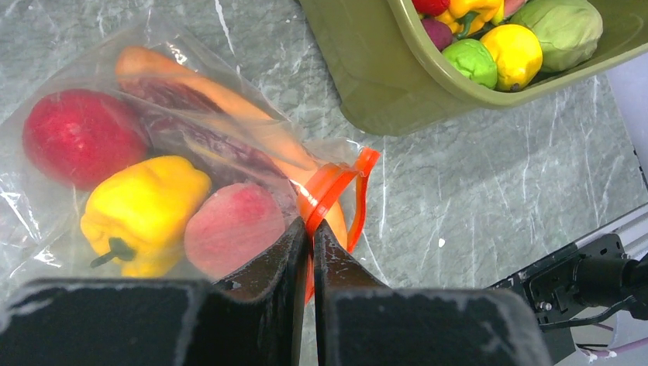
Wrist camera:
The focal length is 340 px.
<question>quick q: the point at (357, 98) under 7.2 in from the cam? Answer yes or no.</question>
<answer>no</answer>
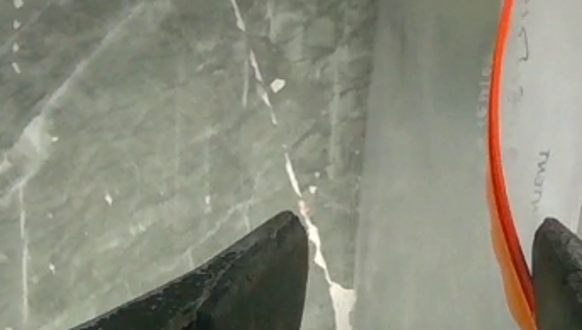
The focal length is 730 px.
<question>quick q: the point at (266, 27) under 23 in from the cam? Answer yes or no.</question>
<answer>yes</answer>
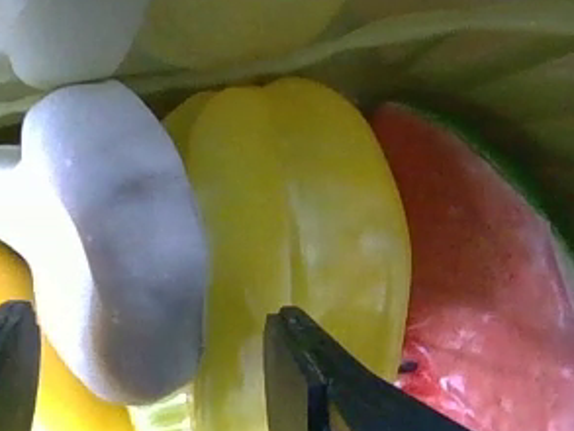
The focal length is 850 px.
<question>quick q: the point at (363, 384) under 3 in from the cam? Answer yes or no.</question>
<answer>no</answer>
